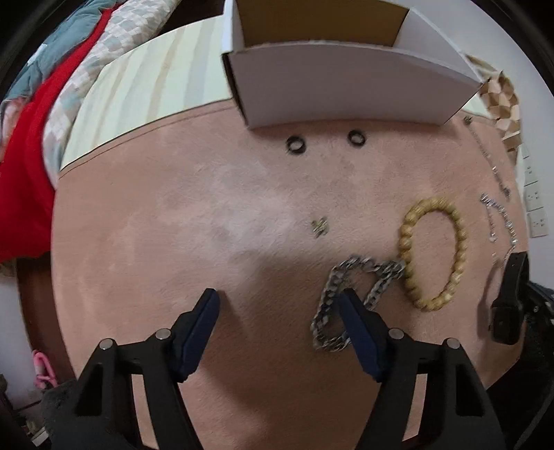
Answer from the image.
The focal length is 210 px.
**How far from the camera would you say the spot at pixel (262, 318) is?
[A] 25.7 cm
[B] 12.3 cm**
B

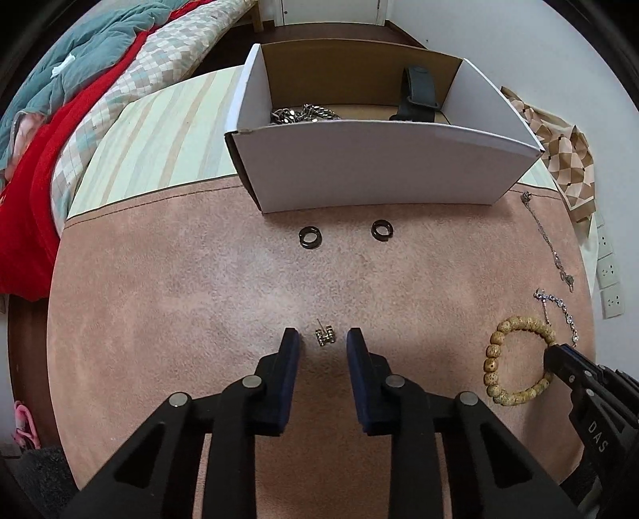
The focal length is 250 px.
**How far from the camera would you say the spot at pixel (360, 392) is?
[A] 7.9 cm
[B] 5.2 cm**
A

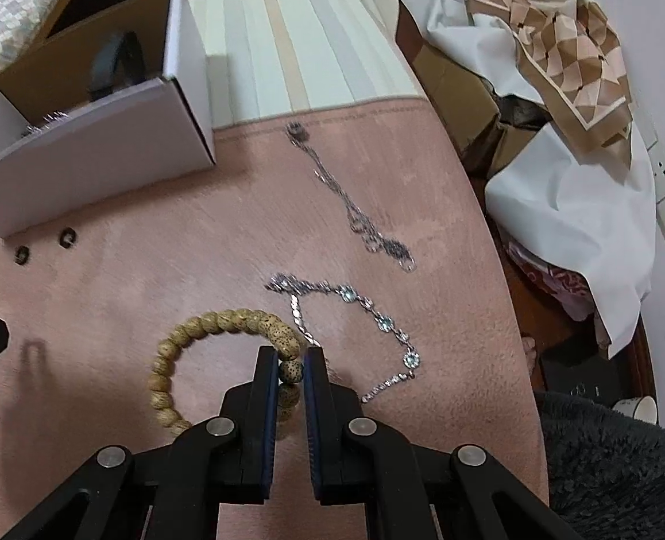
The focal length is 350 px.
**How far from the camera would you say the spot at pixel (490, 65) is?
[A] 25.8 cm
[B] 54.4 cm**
B

